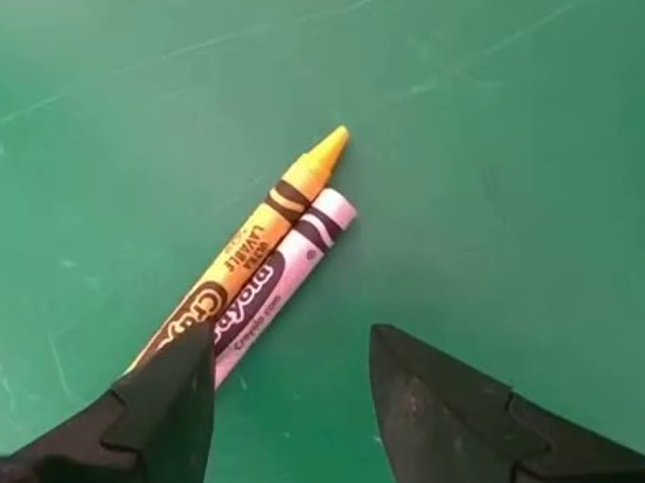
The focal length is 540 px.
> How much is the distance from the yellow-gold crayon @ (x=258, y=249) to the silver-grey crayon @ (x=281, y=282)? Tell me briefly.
0.8 cm
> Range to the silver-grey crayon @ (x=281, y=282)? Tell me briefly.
Roughly 11.2 cm from the viewpoint.
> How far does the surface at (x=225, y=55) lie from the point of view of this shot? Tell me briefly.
Estimated at 12.5 cm.
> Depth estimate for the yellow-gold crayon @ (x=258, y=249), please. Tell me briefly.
11.2 cm or so.
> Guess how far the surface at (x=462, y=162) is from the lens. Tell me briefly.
It's 12.3 cm away.
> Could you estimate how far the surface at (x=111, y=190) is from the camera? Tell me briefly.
Estimated at 12.1 cm.
